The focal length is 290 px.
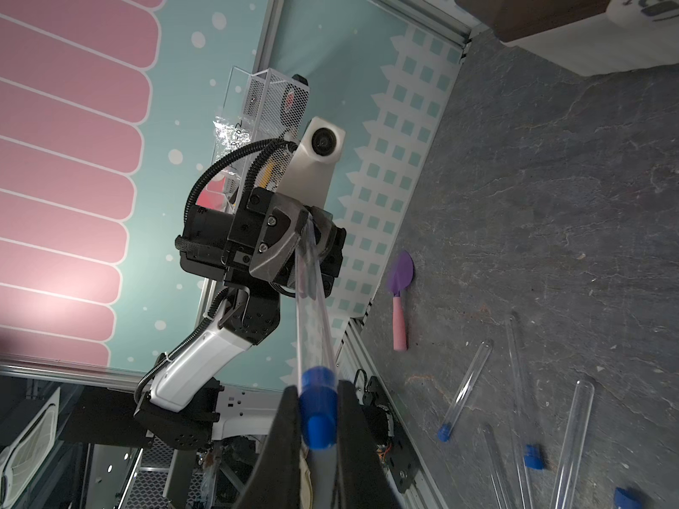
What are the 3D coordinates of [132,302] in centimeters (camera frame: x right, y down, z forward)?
(-53.3, 11.5, 69.1)

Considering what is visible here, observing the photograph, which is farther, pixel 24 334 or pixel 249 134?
pixel 24 334

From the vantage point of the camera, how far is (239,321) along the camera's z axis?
0.34 metres

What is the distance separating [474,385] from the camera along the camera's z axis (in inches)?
17.34

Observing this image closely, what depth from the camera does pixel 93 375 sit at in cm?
70.5

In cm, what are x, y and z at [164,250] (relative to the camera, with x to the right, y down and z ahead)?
(-43.5, -1.0, 67.3)

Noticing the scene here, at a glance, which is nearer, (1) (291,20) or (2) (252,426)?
(2) (252,426)

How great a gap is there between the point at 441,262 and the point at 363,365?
337 millimetres

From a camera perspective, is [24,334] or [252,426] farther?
[24,334]

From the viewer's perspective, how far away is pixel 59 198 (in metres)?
0.58

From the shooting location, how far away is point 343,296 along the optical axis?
84.5 centimetres

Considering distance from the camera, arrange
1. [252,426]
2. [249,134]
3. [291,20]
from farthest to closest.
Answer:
[291,20] → [249,134] → [252,426]

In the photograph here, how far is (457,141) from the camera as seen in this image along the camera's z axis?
23.50 inches

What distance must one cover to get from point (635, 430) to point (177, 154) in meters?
0.80

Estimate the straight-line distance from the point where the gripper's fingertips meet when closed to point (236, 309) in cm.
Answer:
26.6

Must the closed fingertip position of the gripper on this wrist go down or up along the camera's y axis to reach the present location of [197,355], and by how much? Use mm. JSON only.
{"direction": "down", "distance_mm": 75}

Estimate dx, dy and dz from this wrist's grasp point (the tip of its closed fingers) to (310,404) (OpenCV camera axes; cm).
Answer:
(-0.2, -0.6, -1.0)

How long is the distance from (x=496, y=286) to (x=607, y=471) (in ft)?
0.69

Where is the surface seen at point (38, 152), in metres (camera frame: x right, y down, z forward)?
(-0.638, -0.202, 0.544)

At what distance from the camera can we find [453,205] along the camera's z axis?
1.865 ft

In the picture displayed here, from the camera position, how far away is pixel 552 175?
0.40 m

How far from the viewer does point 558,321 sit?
0.36 m

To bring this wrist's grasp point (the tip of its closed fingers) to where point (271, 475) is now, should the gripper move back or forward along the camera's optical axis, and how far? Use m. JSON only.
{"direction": "back", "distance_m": 0.033}

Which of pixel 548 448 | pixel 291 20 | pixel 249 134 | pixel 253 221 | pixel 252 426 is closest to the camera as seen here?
pixel 253 221

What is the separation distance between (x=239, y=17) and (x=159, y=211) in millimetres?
434

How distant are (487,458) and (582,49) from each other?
0.46m

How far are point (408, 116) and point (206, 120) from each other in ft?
1.60
